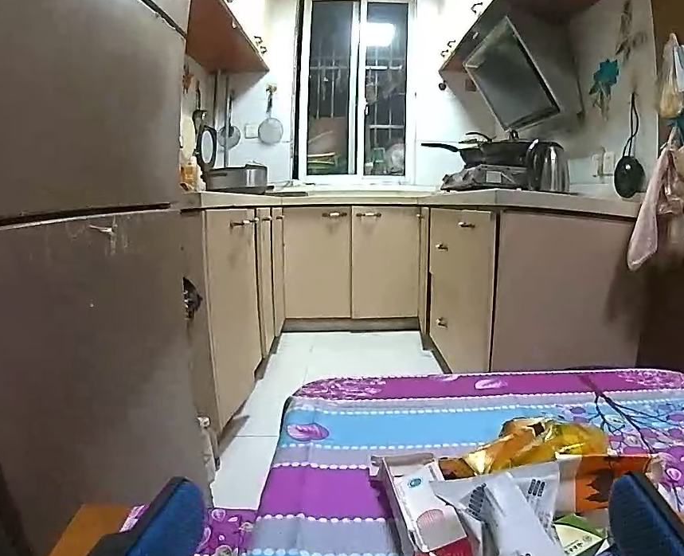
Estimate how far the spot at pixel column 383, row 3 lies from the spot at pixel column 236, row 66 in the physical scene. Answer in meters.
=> Roughly 1.12 metres in a straight line.
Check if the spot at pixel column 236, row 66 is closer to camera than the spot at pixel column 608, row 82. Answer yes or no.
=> No
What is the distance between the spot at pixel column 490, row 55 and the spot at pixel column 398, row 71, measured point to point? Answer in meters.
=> 1.13 metres or so.
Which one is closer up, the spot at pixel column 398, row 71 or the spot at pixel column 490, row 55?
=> The spot at pixel column 490, row 55 is closer to the camera.
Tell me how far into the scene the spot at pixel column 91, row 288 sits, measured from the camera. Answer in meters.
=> Approximately 0.59 metres.
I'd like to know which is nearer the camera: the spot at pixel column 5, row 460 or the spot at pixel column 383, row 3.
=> Pretty sure it's the spot at pixel column 5, row 460.
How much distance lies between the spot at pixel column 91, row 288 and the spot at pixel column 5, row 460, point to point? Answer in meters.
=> The distance is about 0.26 metres.
